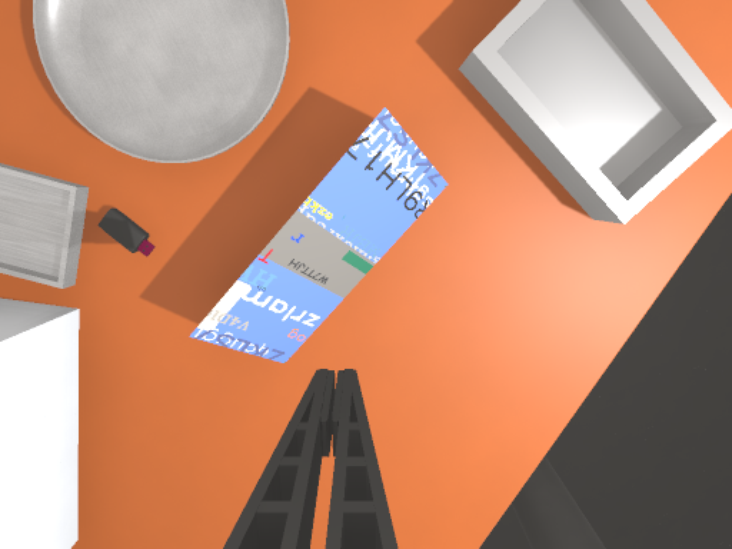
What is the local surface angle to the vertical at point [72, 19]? 69 deg
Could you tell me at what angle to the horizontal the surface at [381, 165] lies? 42 deg
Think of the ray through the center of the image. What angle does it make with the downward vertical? 12 deg
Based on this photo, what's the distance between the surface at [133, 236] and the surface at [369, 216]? 139 mm
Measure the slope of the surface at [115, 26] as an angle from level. 0 deg
